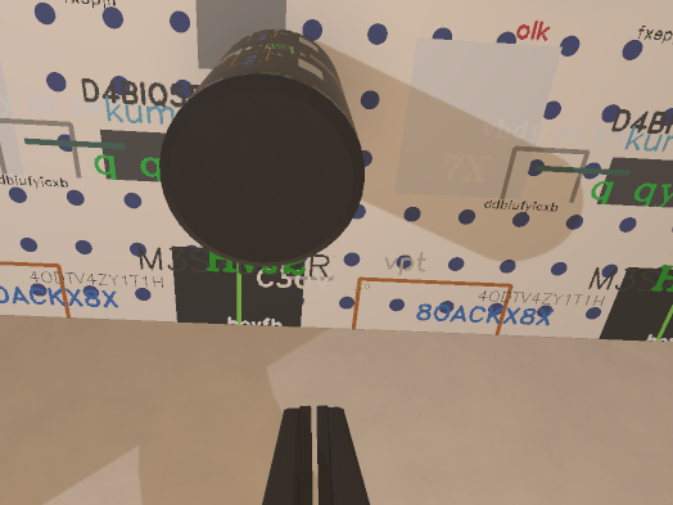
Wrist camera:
The camera is separated from the can @ column 265, row 153 by 157 millimetres.
The camera is separated from the surface at column 555, row 106 by 280 millimetres.
The camera is separated from the surface at column 338, row 3 by 247 millimetres.
The camera is separated from the surface at column 647, row 237 by 324 millimetres.
The camera is separated from the surface at column 523, row 298 by 342 millimetres.
The camera is separated from the surface at column 532, row 37 by 262 millimetres.
